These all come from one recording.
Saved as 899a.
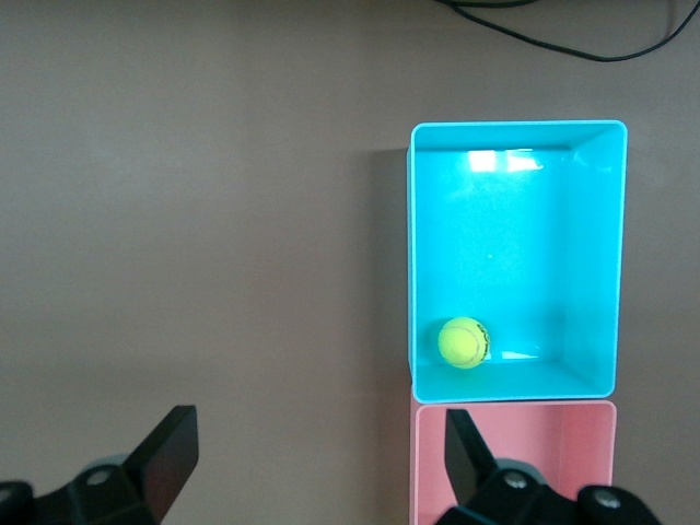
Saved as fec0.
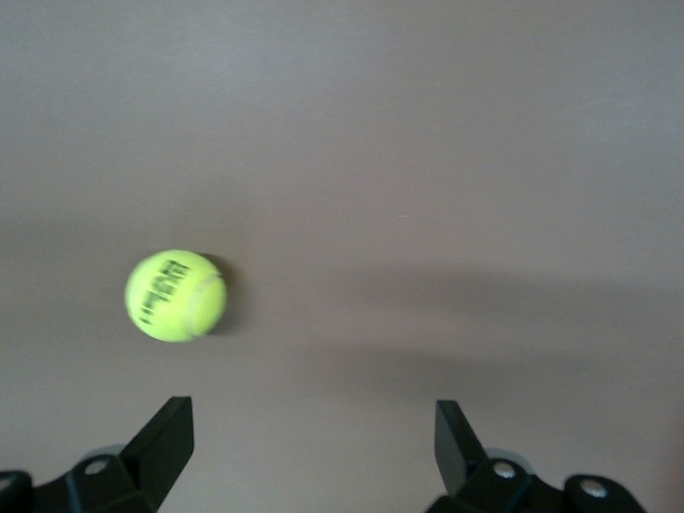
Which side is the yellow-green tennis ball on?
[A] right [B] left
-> B
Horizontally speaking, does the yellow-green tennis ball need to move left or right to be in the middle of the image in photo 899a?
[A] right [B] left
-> B
